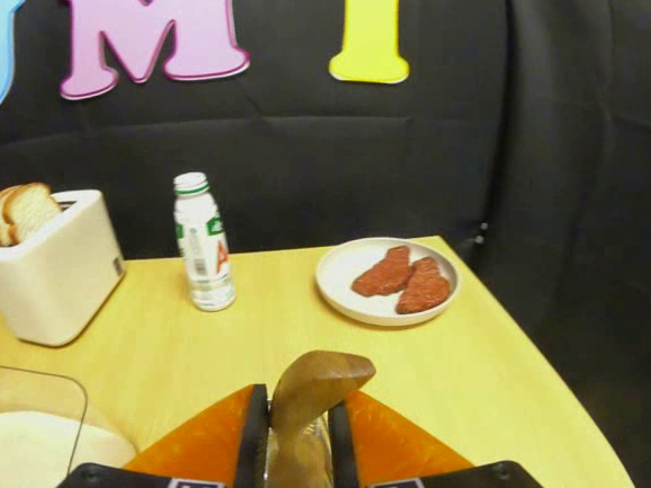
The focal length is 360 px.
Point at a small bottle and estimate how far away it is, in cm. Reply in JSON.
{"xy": [195, 209], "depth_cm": 42.1}
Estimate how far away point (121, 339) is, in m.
0.411
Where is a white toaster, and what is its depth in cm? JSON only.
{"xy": [51, 276], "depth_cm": 36.3}
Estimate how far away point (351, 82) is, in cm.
63.0
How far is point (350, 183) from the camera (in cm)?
71.6
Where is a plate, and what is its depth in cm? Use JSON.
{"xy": [350, 256], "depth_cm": 56.3}
